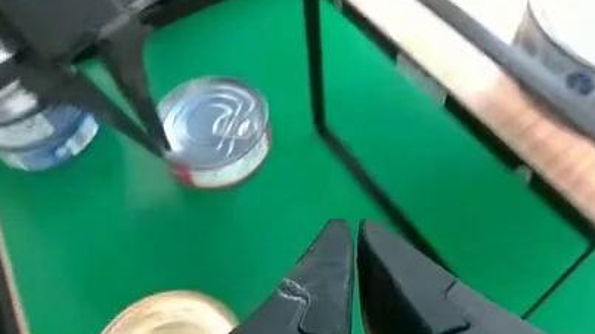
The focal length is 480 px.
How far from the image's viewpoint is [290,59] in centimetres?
43.2

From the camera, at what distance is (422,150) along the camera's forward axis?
0.365m

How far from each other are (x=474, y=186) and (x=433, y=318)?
300mm

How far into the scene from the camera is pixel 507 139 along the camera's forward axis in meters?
0.184

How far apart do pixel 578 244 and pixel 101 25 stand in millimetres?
311

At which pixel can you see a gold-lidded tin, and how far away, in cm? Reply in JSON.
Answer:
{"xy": [167, 321], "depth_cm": 25.9}

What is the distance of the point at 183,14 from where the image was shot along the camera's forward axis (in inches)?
18.63

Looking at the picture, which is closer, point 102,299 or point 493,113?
point 493,113

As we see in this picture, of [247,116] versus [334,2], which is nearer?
[334,2]

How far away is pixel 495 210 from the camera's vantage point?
0.330 meters

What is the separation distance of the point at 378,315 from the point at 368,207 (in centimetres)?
25.9

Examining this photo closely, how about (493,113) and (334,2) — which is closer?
(493,113)

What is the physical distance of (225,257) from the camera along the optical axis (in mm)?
327

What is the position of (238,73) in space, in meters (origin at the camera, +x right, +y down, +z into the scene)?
(-0.052, -0.083, 0.428)

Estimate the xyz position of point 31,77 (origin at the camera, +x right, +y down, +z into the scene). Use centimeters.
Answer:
(-13.8, -4.6, 25.3)

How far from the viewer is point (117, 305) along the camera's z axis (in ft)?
1.033

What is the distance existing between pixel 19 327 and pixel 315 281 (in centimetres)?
31.0

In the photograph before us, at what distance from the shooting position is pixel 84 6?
0.211m
